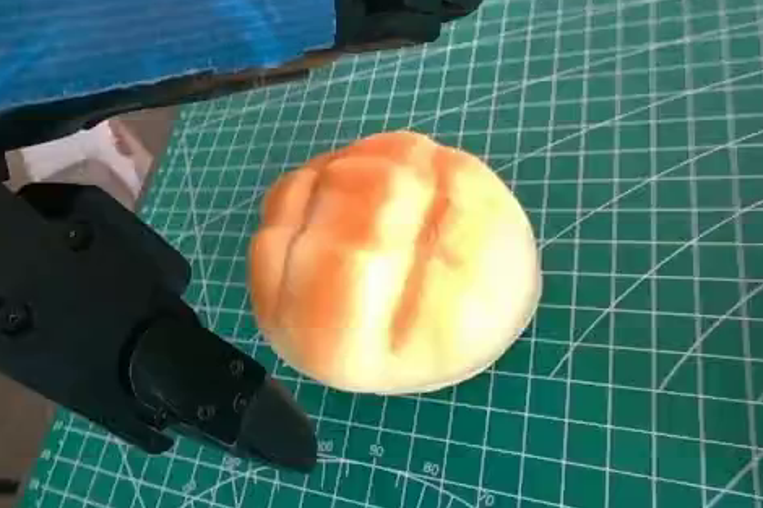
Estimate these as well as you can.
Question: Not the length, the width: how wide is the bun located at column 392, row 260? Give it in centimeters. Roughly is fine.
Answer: 7

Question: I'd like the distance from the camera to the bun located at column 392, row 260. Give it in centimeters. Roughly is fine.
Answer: 15

